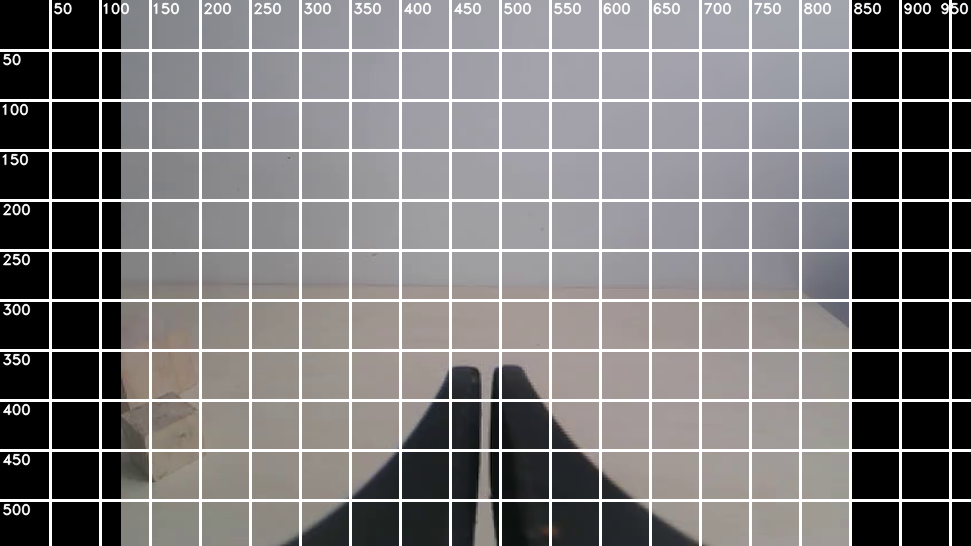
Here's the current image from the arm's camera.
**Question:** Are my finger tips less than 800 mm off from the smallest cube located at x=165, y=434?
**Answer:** Yep.

